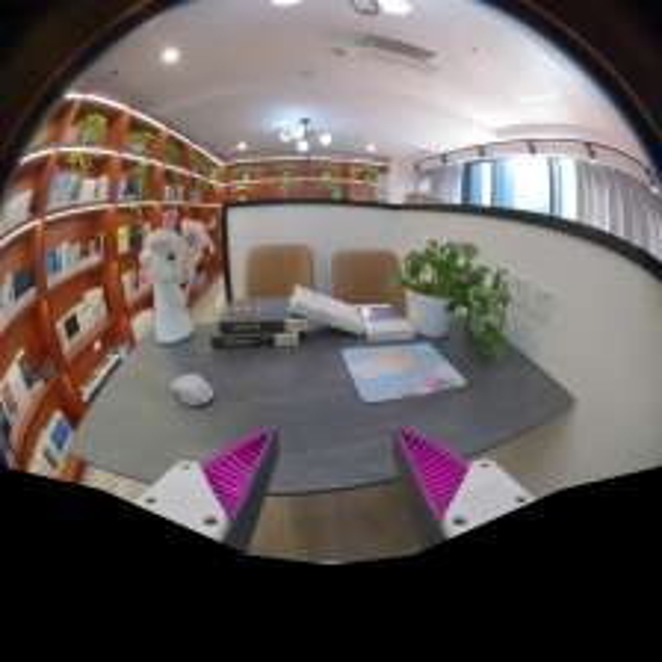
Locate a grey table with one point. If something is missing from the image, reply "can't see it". (311, 424)
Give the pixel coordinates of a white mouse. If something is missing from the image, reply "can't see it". (193, 388)
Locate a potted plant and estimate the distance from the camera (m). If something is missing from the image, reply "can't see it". (459, 288), 0.611 m
